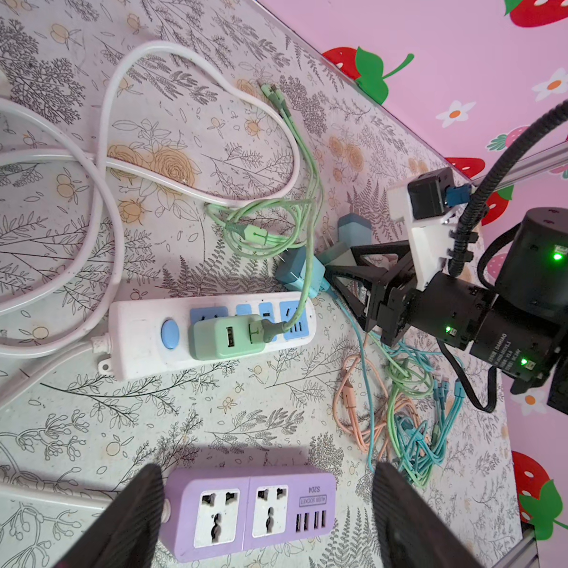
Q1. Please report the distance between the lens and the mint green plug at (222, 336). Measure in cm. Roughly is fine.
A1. approx. 21 cm

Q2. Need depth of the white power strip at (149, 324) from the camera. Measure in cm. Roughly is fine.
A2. approx. 22 cm

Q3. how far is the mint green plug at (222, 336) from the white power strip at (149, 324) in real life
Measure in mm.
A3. approx. 56 mm

